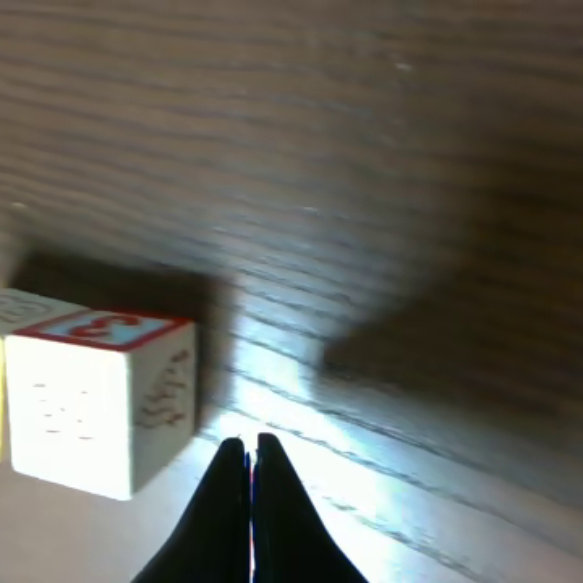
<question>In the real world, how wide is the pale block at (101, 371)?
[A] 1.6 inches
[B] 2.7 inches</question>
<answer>A</answer>
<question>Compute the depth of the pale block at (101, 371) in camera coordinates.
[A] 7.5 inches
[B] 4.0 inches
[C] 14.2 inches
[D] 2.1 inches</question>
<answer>B</answer>
